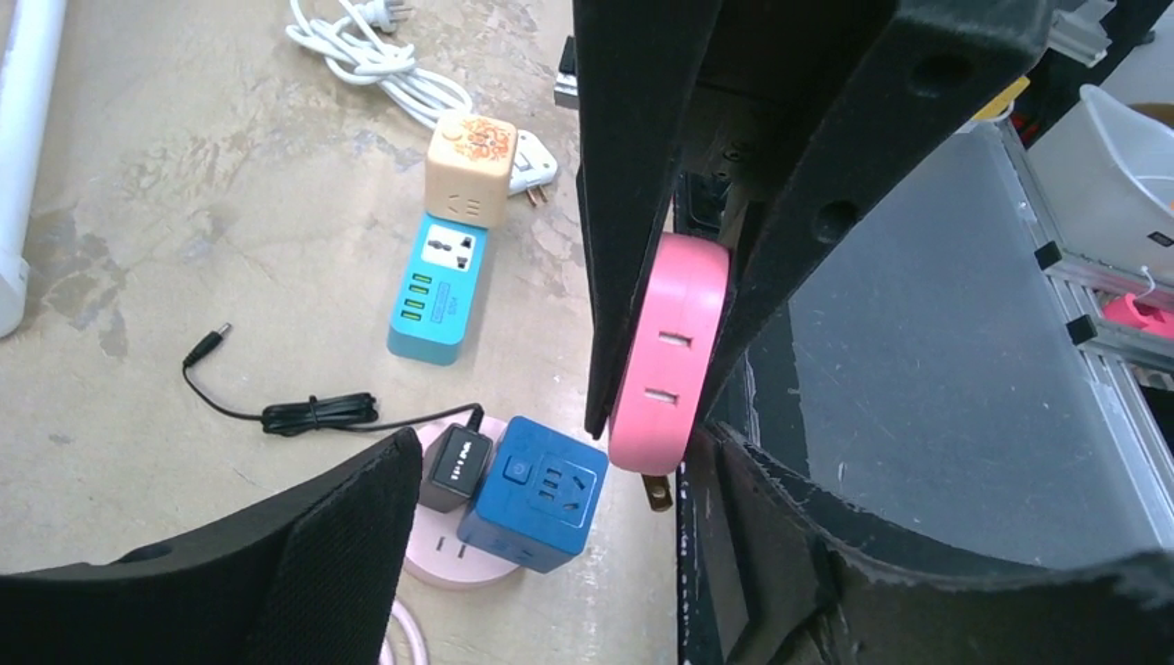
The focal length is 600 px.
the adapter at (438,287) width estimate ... 5.0 centimetres.
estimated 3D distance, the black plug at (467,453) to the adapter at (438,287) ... 14.5 centimetres.
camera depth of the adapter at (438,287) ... 41.1 centimetres.
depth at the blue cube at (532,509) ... 29.9 centimetres.
